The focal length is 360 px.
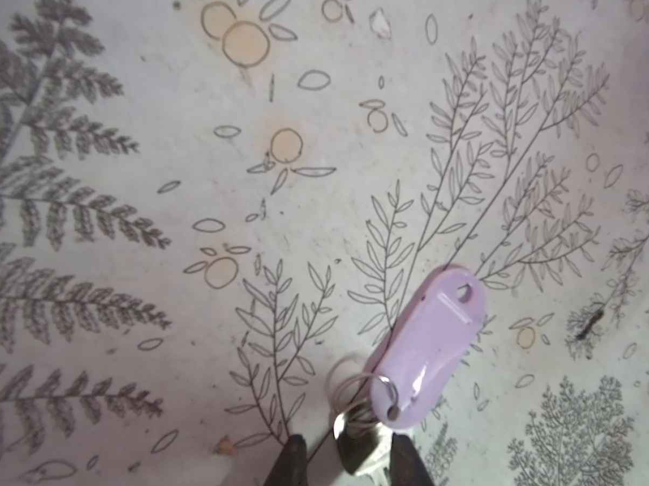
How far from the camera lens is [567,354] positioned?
122mm

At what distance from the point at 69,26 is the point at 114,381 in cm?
7.3

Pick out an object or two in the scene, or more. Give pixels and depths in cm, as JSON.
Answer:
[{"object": "small silvery key", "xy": [358, 451], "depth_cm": 10.2}, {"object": "lilac tag", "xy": [430, 345], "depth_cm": 10.6}]

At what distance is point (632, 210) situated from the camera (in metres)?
0.13

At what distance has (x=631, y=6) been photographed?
0.12 m

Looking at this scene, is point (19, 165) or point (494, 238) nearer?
point (19, 165)

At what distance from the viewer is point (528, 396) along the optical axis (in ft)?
0.39

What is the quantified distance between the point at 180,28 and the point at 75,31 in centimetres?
2.1

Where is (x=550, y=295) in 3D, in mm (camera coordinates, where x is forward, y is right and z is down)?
(119, 79, 17)

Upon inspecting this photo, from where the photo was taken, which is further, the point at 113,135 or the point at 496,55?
the point at 496,55

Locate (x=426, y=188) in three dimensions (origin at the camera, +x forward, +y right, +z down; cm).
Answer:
(10.5, 3.0, -1.5)

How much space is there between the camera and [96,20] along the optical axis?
83mm

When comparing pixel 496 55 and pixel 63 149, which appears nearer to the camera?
pixel 63 149

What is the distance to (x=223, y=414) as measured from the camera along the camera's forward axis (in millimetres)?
93

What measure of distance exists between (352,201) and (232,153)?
0.03m

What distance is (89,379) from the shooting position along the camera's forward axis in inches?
3.37

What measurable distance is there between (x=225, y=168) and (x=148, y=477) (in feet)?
0.24

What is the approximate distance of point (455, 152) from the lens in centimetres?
10.7
